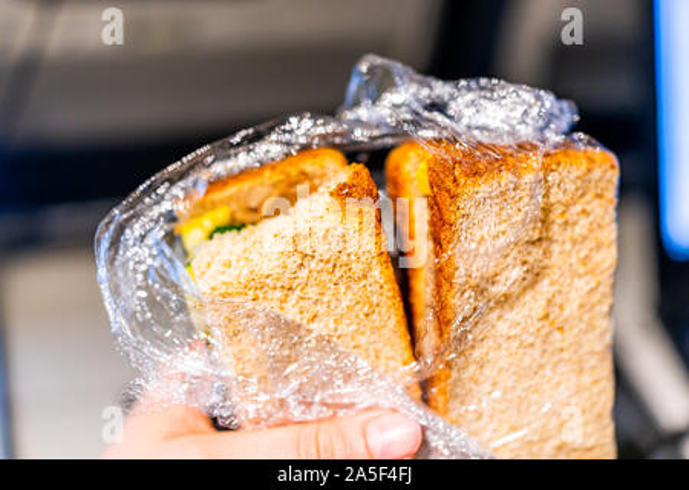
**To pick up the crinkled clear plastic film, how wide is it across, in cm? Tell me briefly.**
Looks like 18 centimetres.

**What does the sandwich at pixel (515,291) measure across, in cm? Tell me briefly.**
Somewhere near 7 centimetres.

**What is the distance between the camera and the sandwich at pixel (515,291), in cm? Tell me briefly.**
Maybe 25 centimetres.

